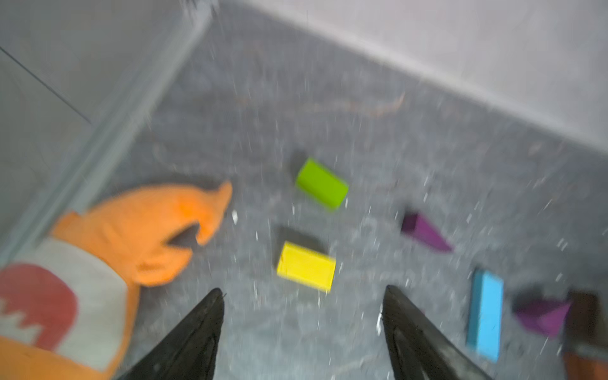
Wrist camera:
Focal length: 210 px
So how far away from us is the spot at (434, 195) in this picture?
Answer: about 30.9 centimetres
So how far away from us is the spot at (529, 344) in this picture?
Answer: about 26.8 centimetres
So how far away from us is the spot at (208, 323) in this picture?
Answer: about 8.0 centimetres
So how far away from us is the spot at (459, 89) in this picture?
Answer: about 38.9 centimetres
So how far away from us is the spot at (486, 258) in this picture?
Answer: about 29.4 centimetres
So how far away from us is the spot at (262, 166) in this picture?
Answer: about 27.6 centimetres
